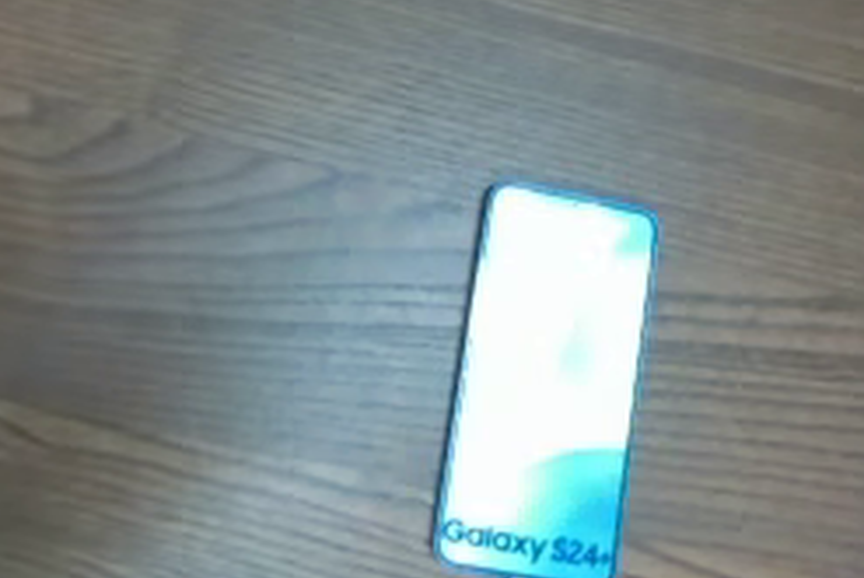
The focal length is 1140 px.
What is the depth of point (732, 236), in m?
0.504
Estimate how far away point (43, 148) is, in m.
0.474
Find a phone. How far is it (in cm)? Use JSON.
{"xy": [568, 246], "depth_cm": 48.6}
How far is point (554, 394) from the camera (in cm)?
47.4
